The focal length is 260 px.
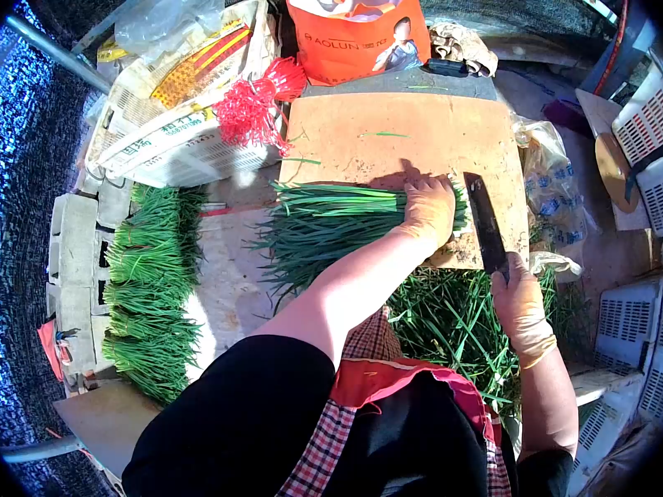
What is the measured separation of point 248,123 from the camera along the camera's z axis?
433mm

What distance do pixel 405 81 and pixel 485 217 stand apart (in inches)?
17.29

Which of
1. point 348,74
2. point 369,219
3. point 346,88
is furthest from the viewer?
point 346,88

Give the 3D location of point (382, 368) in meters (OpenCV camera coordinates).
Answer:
(0.055, 0.127, 0.245)

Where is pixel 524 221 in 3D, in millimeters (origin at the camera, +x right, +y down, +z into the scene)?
(398, -53, 413)

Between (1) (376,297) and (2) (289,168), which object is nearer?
(1) (376,297)

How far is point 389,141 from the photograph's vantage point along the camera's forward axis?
0.503 metres

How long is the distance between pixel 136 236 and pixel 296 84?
2.769ft

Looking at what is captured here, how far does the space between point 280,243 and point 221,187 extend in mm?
562

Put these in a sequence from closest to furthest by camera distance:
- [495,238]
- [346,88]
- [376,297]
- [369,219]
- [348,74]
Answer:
[376,297], [495,238], [369,219], [348,74], [346,88]

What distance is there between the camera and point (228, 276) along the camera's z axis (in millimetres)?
827

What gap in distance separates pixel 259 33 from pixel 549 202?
36.55 inches

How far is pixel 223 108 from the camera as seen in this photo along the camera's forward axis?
16.41 inches

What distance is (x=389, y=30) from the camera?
1.109ft

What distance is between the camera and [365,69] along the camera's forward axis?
49.1 centimetres

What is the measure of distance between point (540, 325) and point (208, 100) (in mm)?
667

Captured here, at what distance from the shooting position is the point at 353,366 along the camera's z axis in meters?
0.240

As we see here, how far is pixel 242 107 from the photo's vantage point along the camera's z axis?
402 millimetres

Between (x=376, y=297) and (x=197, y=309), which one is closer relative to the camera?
(x=376, y=297)

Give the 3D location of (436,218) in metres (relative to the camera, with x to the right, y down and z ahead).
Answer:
(0.157, -0.044, 0.354)

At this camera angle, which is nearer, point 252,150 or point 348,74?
point 348,74

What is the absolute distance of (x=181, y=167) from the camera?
71.9 cm

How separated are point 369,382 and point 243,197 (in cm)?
78.7
